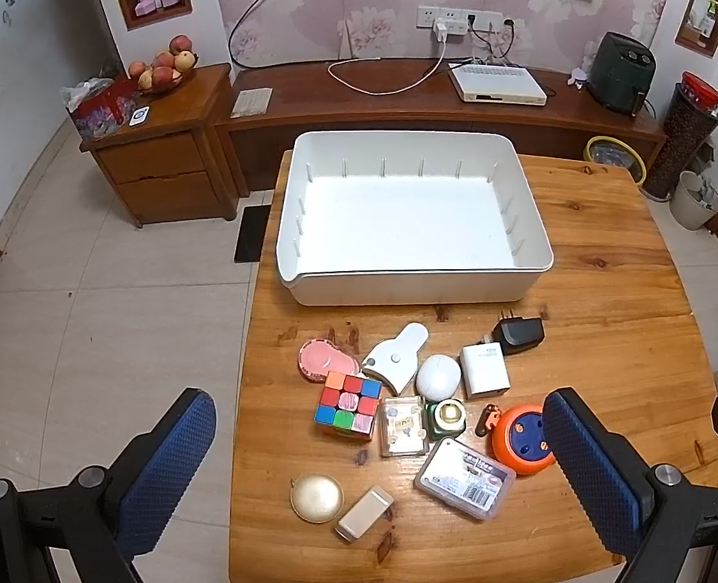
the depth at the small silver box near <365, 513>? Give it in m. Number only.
0.317
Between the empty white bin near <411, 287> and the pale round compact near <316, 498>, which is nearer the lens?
pale round compact
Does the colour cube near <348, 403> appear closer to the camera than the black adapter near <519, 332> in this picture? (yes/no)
Yes.
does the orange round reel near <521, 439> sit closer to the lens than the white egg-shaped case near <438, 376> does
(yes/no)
Yes.
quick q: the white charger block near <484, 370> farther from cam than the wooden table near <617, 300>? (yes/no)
No.
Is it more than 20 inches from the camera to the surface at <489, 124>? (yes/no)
Yes.
